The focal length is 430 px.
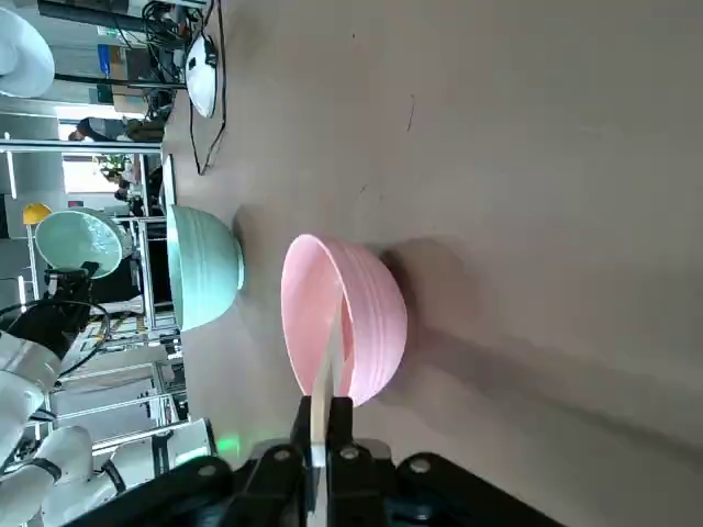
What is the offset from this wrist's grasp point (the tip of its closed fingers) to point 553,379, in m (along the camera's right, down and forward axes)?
(0.096, -0.004, 0.030)

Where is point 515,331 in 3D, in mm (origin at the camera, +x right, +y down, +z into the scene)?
(77, 31, 202)

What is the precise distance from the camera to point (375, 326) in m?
0.237

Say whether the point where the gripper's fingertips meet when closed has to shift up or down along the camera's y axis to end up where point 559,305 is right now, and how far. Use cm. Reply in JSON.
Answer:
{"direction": "up", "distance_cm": 3.7}

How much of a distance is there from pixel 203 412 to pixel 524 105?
4.460ft

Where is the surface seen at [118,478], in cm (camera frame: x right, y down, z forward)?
(-57.6, 52.3, 103.5)

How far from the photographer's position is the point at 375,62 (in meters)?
0.289

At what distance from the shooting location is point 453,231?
0.771 feet

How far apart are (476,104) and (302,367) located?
0.700 ft

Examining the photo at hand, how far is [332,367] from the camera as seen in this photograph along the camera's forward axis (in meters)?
0.165

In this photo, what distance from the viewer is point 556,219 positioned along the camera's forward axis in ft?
0.582

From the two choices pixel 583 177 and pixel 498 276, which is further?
pixel 498 276

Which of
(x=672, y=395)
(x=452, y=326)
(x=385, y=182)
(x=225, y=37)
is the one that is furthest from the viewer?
(x=225, y=37)

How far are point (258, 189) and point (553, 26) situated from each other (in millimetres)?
443

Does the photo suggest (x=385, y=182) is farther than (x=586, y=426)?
Yes

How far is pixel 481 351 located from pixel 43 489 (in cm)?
101.8

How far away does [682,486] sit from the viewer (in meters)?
0.144

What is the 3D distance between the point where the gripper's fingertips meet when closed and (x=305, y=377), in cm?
16.0

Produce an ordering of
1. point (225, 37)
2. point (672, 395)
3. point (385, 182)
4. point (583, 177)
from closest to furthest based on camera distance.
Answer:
point (672, 395) < point (583, 177) < point (385, 182) < point (225, 37)

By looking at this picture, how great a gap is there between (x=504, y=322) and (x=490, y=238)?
0.042 meters

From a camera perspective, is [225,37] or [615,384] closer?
[615,384]

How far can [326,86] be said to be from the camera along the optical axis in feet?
1.169

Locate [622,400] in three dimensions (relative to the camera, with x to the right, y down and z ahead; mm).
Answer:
(102, 51, 159)

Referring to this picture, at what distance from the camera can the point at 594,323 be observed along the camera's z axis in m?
0.167

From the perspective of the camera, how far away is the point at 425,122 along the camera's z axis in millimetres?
247

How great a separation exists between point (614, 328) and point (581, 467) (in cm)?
6.3

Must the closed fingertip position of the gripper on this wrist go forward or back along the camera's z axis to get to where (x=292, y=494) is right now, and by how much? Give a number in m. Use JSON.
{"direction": "back", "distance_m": 0.057}
